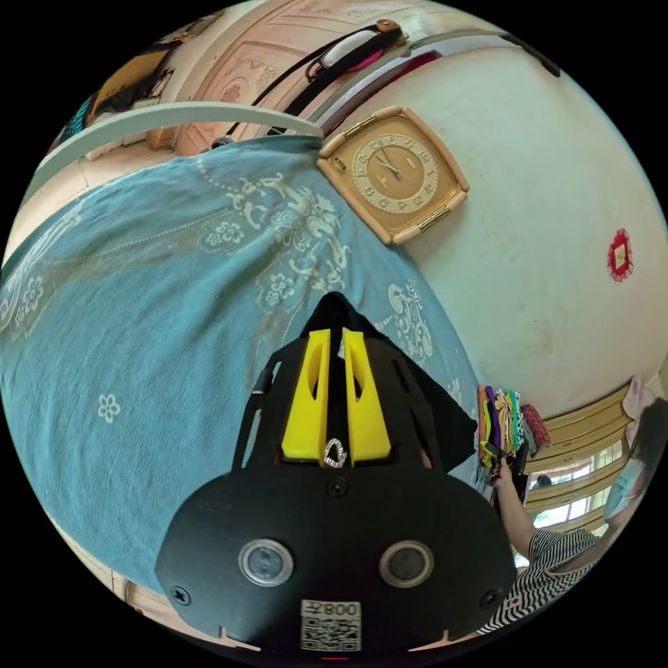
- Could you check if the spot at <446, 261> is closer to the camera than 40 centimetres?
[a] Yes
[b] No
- b
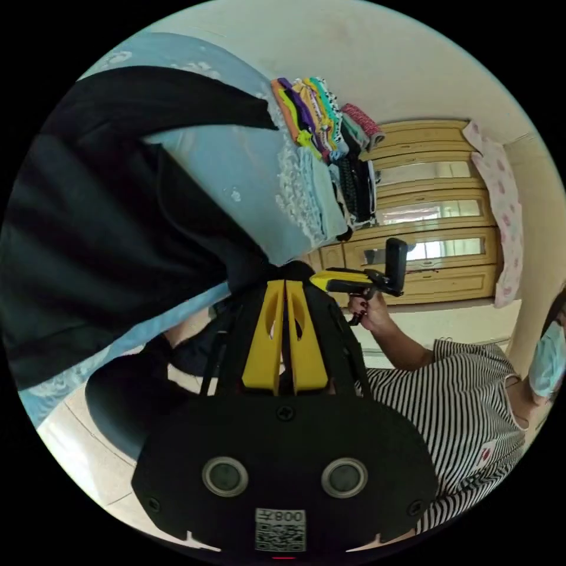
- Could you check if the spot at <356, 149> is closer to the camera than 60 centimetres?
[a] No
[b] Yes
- a
